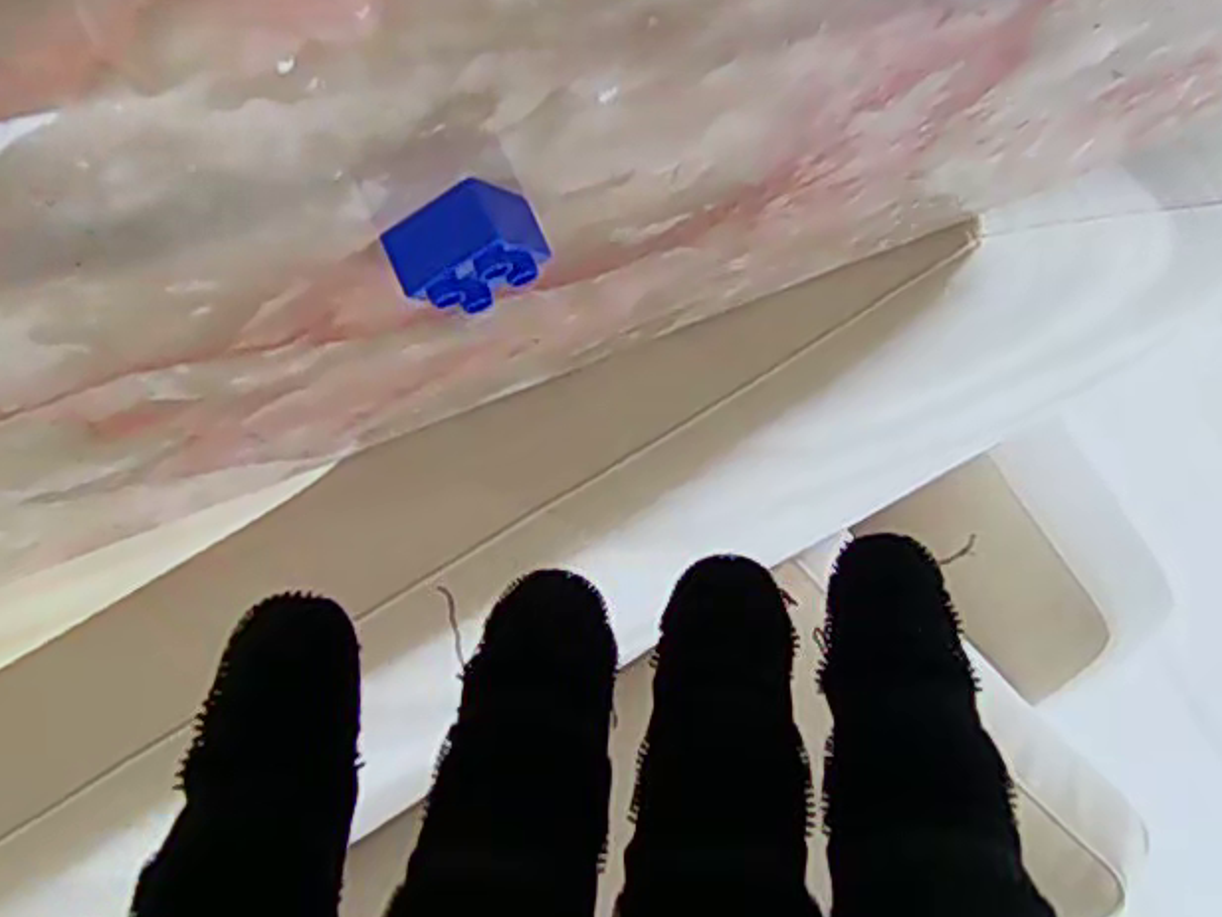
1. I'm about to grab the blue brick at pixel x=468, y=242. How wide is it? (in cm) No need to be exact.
~3 centimetres.
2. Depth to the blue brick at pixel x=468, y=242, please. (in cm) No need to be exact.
~28 centimetres.
